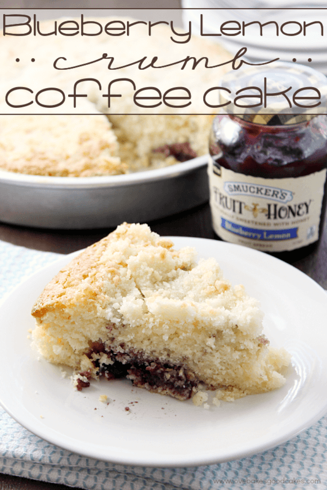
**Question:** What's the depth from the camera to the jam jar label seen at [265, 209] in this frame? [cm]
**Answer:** 46.6 cm

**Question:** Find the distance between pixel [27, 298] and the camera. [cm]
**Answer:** 42.8 cm

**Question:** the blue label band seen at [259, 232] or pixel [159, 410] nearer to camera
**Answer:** Pixel [159, 410]

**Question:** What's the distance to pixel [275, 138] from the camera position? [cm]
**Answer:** 44.9 cm

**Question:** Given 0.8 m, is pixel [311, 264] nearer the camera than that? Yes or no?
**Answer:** Yes

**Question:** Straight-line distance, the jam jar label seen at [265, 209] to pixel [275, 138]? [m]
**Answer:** 0.044 m

